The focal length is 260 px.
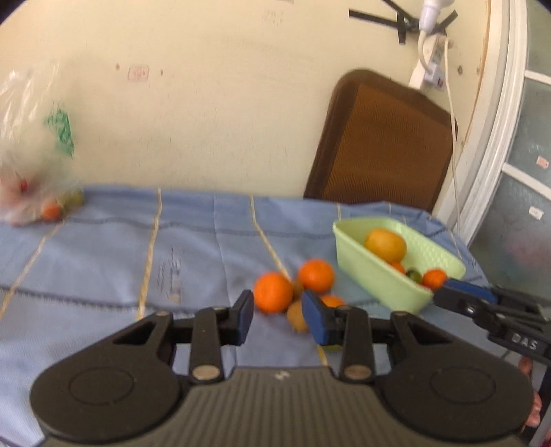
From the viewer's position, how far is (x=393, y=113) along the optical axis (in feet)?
1.365

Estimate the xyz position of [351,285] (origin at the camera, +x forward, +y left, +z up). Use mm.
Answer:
(313, -88, -62)

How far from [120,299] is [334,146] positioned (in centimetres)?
40.2

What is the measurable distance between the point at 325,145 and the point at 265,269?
10.02 inches

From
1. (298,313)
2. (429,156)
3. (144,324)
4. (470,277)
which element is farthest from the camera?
(429,156)

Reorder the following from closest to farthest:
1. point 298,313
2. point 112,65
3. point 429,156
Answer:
1. point 298,313
2. point 112,65
3. point 429,156

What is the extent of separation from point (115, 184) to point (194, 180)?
0.473 ft

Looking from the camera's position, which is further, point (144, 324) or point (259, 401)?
point (144, 324)

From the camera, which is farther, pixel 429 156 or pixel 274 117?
pixel 429 156

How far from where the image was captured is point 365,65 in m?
0.376

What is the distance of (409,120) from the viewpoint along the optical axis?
1.424 feet

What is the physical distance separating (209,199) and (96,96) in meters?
0.269

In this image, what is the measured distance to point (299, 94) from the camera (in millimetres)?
384

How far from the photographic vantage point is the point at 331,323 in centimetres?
10.3

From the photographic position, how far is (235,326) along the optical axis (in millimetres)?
98

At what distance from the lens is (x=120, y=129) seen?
1.069ft

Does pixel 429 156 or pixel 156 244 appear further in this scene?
pixel 429 156

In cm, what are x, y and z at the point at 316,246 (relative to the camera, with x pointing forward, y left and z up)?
(38.8, -5.3, -1.4)

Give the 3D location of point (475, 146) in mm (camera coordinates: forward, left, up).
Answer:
(508, -513, 241)

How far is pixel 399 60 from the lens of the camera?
0.381 m

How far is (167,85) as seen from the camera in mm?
316

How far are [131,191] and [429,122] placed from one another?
600mm

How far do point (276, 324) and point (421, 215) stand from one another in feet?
1.708
